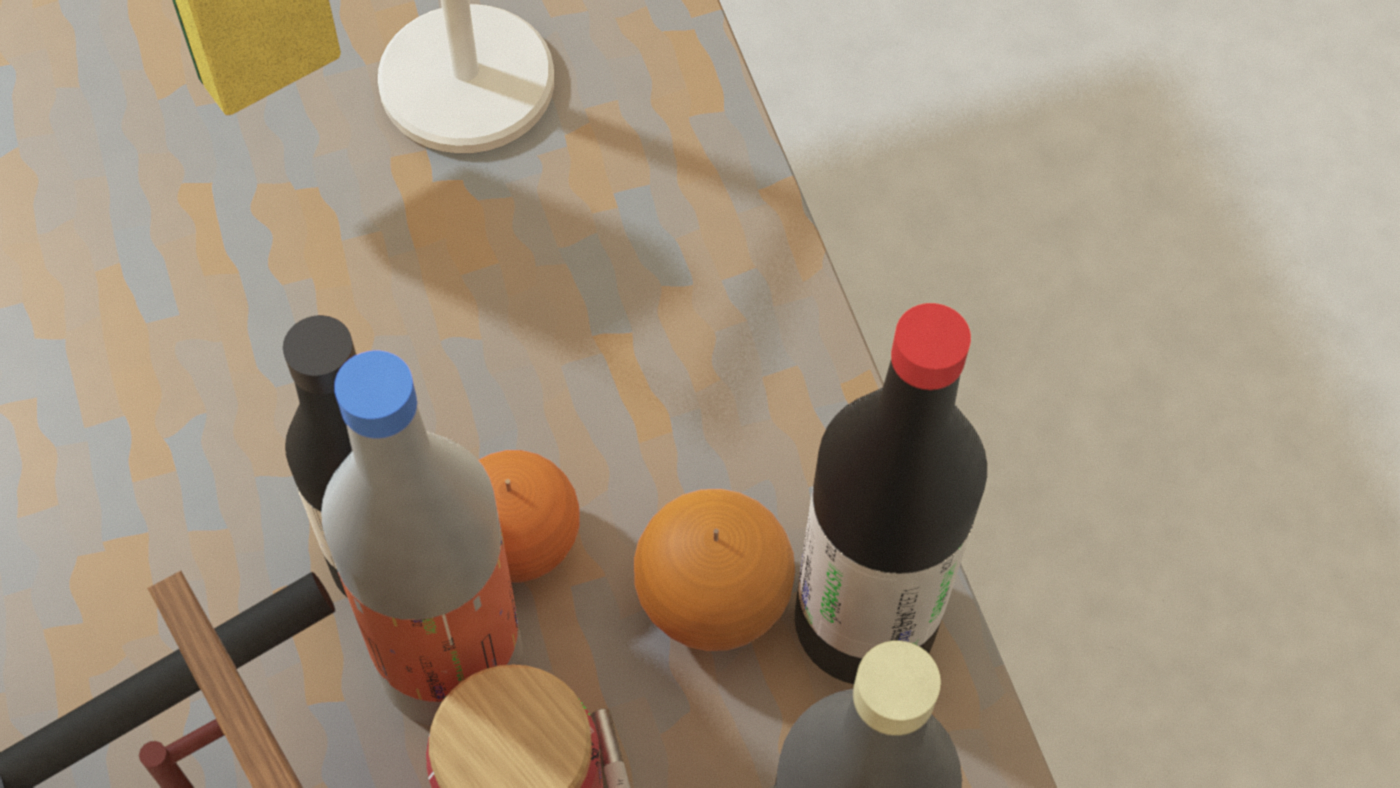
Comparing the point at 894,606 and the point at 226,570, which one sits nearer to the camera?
the point at 894,606

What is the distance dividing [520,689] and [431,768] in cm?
5.5

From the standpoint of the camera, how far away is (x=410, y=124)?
1169 mm

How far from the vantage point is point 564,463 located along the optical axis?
1080 mm

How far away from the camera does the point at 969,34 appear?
87.87 inches

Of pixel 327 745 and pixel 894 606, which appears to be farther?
pixel 327 745

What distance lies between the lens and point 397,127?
1.18 metres

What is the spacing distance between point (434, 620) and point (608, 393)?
25.3 centimetres

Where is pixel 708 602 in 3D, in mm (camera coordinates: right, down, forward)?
(4, 103, 971)

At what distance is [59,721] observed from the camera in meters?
0.90

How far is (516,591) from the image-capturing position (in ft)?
3.42

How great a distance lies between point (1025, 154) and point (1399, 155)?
0.41 metres

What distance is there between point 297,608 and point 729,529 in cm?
21.6

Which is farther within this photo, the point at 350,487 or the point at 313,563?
the point at 313,563

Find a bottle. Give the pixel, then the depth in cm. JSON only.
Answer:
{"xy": [416, 543], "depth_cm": 82.9}

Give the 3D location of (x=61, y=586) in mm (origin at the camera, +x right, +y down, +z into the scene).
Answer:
(-339, 102, 1041)

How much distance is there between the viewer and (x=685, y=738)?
1.01 meters

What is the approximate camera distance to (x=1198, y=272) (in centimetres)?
208.6
